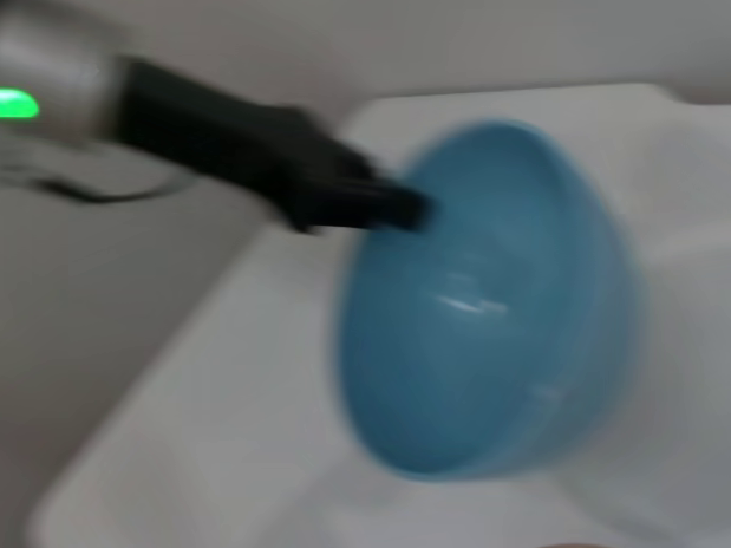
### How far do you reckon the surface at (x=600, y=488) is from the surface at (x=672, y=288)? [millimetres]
119

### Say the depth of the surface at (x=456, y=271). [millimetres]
406

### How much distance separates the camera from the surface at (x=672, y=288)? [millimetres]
393

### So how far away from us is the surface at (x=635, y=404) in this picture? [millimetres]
363

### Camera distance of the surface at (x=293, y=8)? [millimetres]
756

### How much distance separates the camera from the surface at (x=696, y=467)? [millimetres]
324

